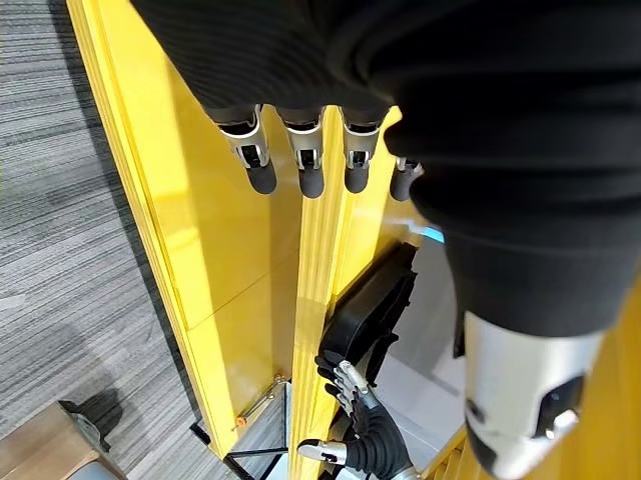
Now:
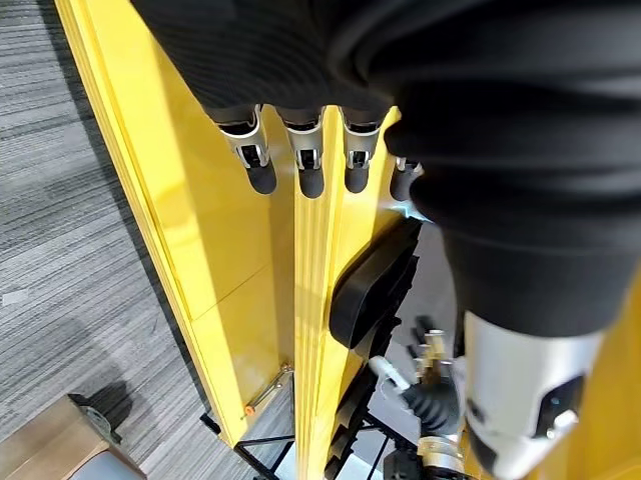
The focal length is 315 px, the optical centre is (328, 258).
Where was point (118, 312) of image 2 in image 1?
[114, 319]
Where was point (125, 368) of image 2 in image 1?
[118, 376]
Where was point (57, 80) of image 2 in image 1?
[66, 88]
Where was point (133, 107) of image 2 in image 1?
[142, 119]
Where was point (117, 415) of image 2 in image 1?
[107, 423]
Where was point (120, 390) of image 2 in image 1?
[111, 398]
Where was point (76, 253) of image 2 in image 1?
[75, 259]
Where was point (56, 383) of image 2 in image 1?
[47, 389]
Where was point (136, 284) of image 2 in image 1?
[133, 291]
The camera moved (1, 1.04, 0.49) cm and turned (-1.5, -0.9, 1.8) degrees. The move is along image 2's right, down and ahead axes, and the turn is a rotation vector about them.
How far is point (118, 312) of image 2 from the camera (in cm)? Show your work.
In image 1: (114, 319)
Lens distortion: small
Corrected for the turn = (114, 319) rotated by (1.5, 0.9, -1.8) degrees = (124, 316)
Shift in x = 124 - 118 = 6 px, too small to triangulate
Depth ~ 75.5 cm
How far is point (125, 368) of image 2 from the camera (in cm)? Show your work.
In image 1: (118, 376)
Lens distortion: small
Corrected for the turn = (118, 376) rotated by (1.5, 0.9, -1.8) degrees = (131, 372)
Shift in x = 131 - 125 = 6 px, too small to triangulate
Depth ~ 83.6 cm
